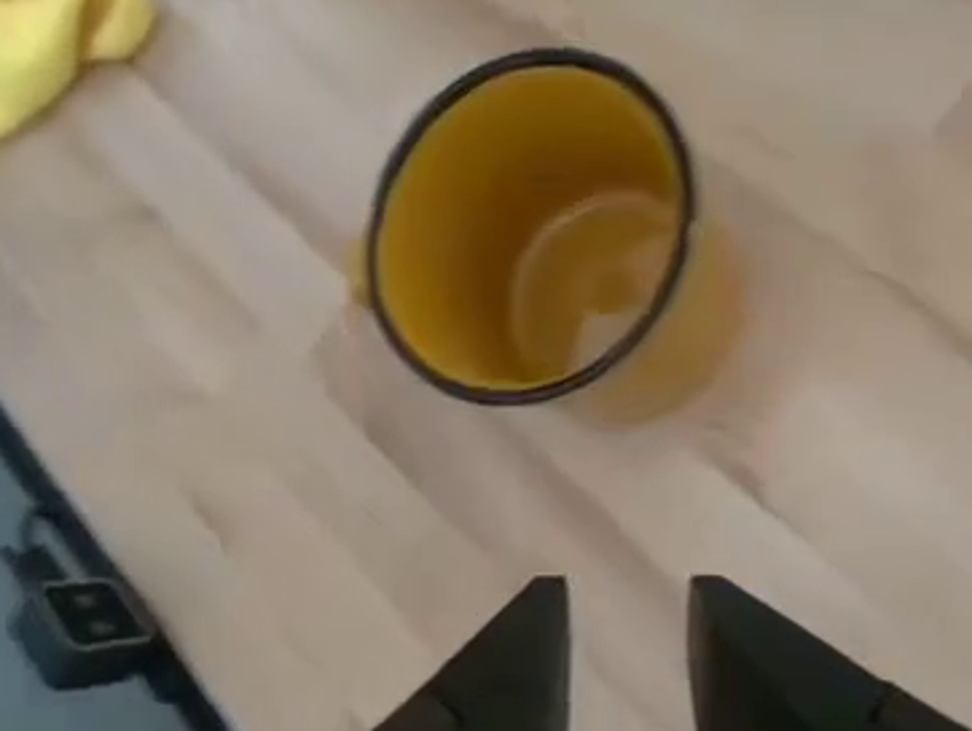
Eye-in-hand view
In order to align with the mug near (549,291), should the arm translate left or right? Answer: left
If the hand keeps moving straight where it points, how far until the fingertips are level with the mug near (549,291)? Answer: 26.8cm
